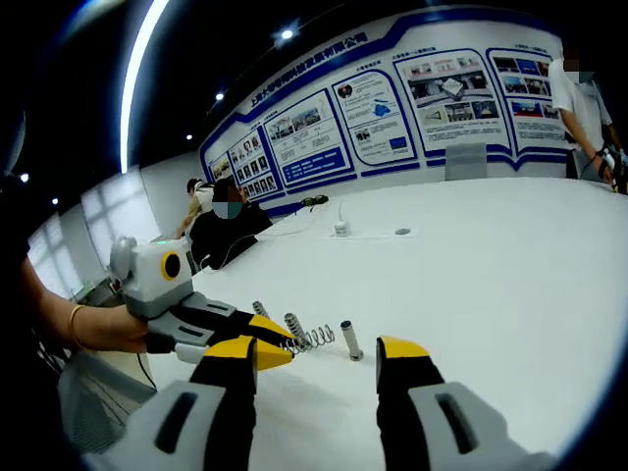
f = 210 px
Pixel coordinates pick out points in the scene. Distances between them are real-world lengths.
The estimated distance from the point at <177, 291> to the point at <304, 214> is 91.3cm.
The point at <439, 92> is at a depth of 132.0cm.
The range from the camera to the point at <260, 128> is 276.4cm.
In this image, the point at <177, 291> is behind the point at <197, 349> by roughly 4.0cm.
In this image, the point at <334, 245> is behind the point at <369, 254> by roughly 11.2cm.
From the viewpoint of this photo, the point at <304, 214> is 105.4cm away.
